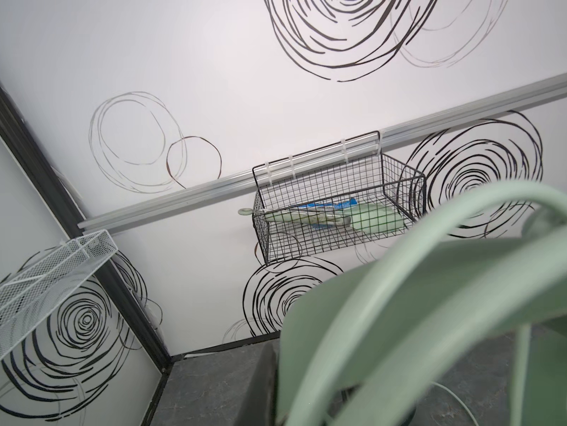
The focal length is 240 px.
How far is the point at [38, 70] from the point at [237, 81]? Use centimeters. 37.1 centimeters.
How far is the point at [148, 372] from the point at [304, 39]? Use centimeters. 84.0 centimeters.
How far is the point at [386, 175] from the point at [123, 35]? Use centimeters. 57.3 centimeters.
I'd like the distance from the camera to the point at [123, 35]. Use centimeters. 42.5 centimeters.
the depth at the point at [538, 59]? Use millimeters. 460 millimeters.
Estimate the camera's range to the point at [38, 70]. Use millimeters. 440 millimeters.
